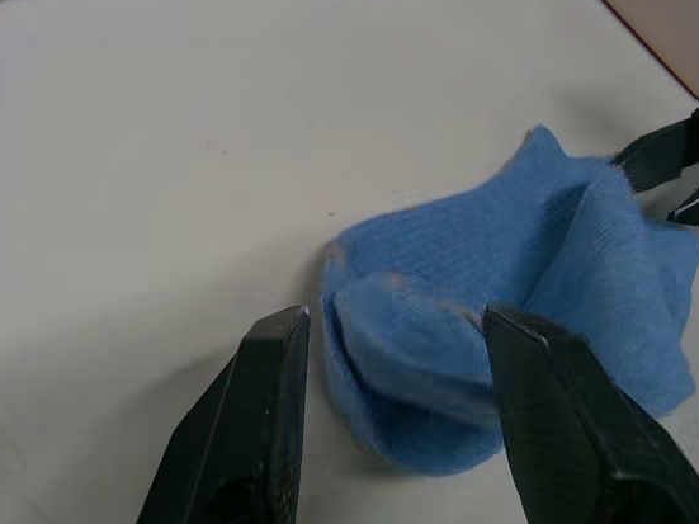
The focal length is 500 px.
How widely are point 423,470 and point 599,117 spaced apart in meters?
0.259

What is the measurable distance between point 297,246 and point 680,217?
0.188 meters

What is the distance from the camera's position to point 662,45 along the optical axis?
409 millimetres

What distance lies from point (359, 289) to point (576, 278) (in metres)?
0.080

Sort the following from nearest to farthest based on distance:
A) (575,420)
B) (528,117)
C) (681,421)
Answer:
(575,420) < (681,421) < (528,117)

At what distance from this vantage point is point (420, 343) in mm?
116

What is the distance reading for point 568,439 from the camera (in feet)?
0.210

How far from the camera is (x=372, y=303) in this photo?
129mm

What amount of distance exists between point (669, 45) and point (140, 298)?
17.91 inches

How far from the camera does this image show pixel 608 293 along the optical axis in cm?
16.1

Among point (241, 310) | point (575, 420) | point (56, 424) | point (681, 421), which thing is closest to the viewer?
point (575, 420)

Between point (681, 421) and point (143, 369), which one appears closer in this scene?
point (143, 369)

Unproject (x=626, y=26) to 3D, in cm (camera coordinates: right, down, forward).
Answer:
(23.2, -19.8, 42.5)

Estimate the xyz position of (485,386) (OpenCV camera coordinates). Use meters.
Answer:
(0.030, 0.028, 0.112)

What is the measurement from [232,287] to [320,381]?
0.035 m

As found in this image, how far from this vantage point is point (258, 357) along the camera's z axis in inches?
2.92

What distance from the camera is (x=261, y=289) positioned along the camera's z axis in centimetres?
14.2

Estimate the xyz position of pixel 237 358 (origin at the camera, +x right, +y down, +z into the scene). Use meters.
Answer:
(-0.017, 0.014, 0.074)

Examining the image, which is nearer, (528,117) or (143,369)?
(143,369)

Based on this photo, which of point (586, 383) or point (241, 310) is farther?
point (241, 310)

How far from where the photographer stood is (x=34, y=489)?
0.099 meters

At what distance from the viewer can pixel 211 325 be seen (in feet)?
0.430

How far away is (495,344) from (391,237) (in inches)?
3.16
